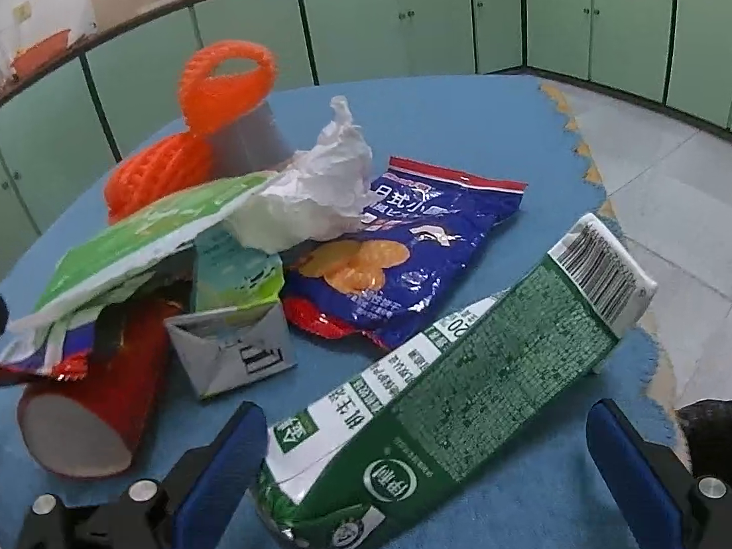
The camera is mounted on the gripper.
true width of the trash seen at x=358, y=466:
4.4 centimetres
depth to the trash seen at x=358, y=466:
10.2 centimetres
